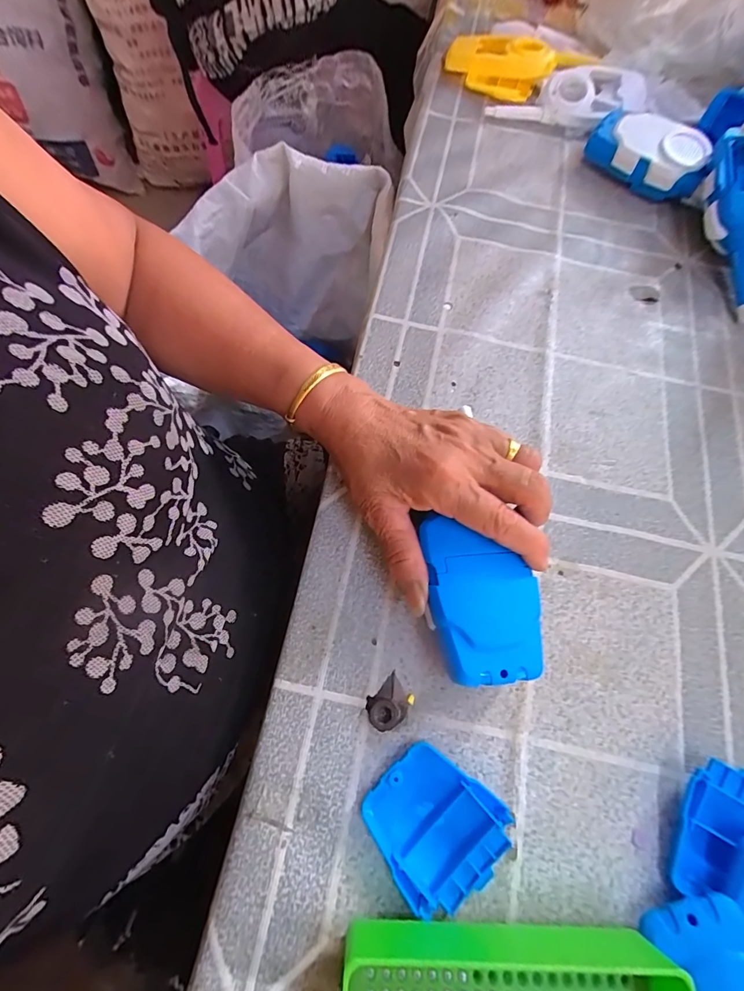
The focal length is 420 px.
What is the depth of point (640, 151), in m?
0.341
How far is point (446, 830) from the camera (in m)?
0.204
